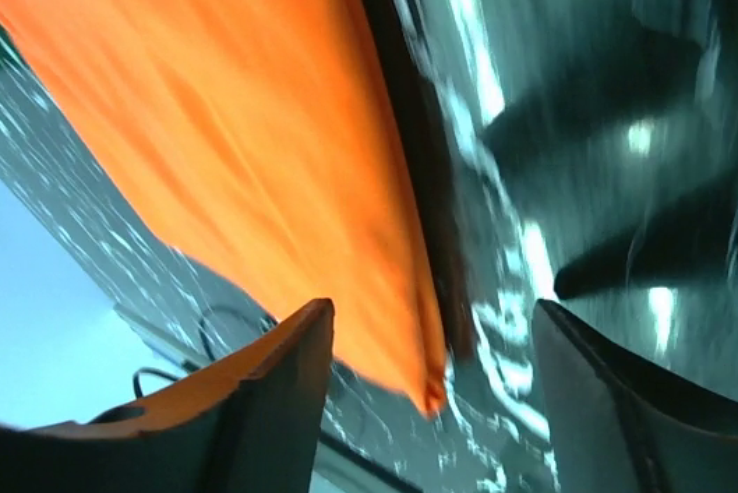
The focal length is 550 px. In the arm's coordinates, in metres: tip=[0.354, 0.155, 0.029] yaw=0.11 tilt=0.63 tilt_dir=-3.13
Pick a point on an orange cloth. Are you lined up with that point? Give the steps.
Orange cloth: pixel (191, 28)
Where the gripper would land if lowered vertically: (476, 258)
Error right in the picture ≈ -0.079 m
Error up in the picture ≈ 0.056 m
Picture right, in the arm's axes = (cos(yaw), sin(yaw)) = (cos(0.11), sin(0.11)) = (0.994, 0.110)
Picture up, in the arm's axes = (-sin(yaw), cos(yaw)) = (-0.110, 0.994)
Move = error right × picture right + error up × picture up = -0.079 × (0.994, 0.110) + 0.056 × (-0.110, 0.994) = (-0.085, 0.047) m
Goal = tip + move = (0.354, 0.155) + (-0.085, 0.047) = (0.269, 0.202) m
Length of the move = √((-0.085)² + 0.047²) = 0.097 m
Lined up (within 0.02 m)? 0.097 ≥ 0.02, so no
